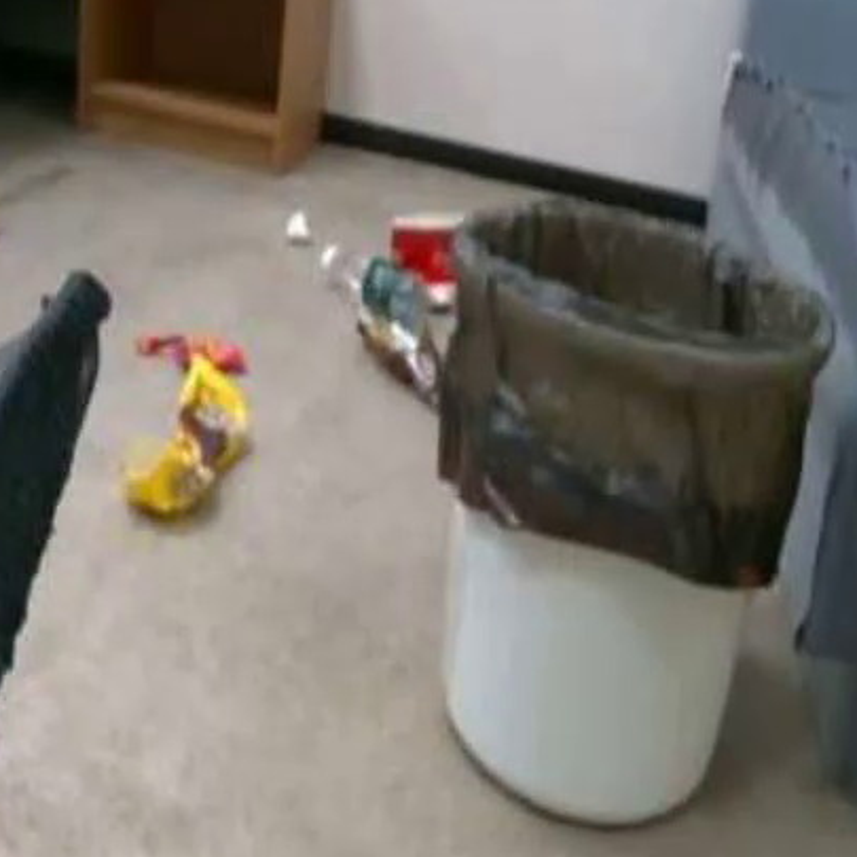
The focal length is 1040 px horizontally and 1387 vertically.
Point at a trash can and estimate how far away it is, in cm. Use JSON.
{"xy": [629, 371], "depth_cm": 57.0}
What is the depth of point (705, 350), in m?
0.566
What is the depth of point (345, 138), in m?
2.124
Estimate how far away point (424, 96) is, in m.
2.096
